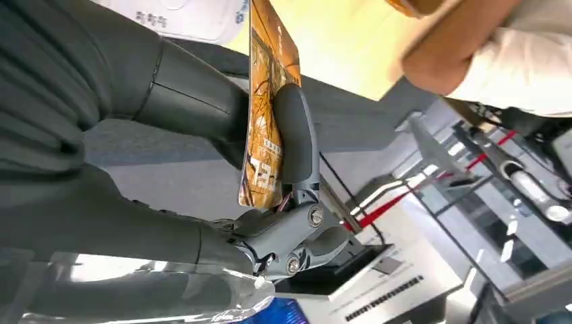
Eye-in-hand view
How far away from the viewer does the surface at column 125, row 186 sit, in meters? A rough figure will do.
1.65m.

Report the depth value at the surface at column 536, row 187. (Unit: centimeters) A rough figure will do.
156cm.

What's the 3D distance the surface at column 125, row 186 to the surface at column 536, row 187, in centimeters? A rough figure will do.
226cm.

